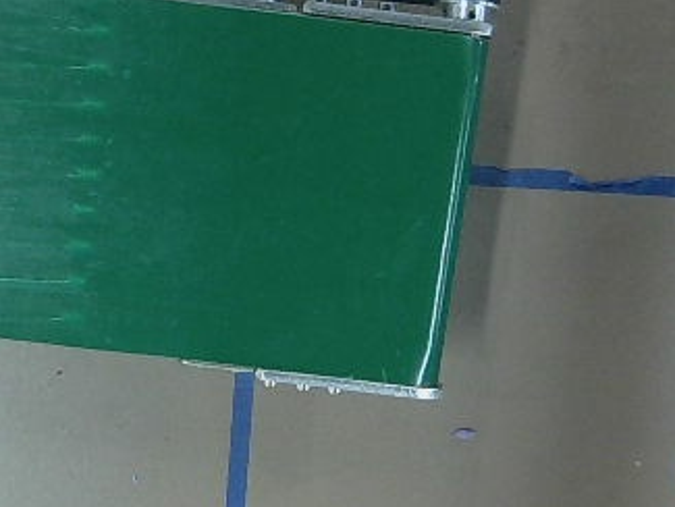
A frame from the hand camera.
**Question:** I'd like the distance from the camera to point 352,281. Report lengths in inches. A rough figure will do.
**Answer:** The camera is 16 in from point 352,281.

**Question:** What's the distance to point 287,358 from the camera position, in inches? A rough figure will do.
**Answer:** Roughly 16 in.

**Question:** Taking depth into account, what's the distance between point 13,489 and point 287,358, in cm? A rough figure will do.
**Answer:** I'd say 17 cm.

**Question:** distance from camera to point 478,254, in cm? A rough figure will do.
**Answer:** 49 cm or so.

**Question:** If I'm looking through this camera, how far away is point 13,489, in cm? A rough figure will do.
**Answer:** It's 47 cm away.

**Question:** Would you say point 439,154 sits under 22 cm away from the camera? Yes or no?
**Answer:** no

